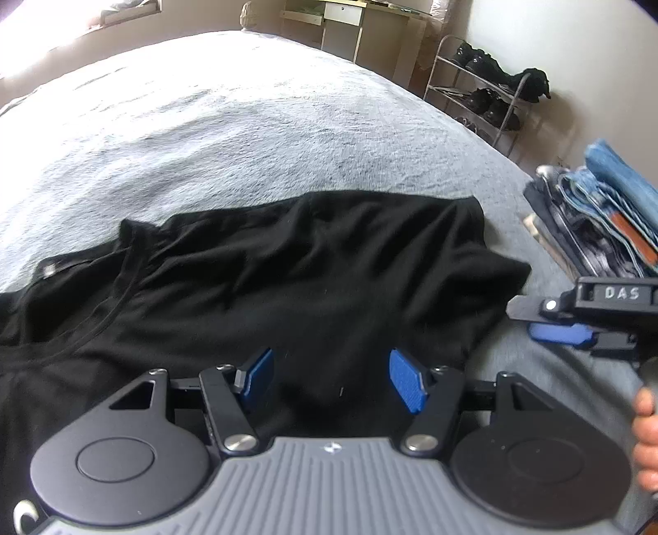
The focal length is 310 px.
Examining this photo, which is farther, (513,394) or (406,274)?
(406,274)

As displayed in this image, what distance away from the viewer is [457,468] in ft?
0.165

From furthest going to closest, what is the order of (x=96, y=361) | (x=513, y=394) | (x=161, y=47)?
1. (x=161, y=47)
2. (x=96, y=361)
3. (x=513, y=394)

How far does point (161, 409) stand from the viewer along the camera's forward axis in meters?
0.069

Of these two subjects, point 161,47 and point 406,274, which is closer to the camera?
point 406,274

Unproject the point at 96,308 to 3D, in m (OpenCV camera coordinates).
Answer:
(-0.177, 0.017, 0.180)

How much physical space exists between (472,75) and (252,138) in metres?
1.164

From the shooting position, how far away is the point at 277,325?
0.644 ft

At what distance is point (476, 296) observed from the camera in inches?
9.04

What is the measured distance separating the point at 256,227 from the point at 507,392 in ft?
0.719

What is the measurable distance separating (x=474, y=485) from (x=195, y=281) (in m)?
0.209

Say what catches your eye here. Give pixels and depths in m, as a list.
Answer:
- desk (350, 24): 1.039 m
- grey blanket (246, 136): 0.332 m
- black T-shirt (287, 280): 0.219 m
- shoe rack (481, 95): 1.005 m

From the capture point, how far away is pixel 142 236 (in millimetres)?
210

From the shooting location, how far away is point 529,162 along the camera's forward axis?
107.3 centimetres

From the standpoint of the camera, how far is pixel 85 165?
0.276 meters

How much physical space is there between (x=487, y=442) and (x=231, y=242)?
221 millimetres

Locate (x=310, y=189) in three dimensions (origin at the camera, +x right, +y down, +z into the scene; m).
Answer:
(-0.020, -0.093, 0.286)

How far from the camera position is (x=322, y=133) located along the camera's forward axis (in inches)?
13.91
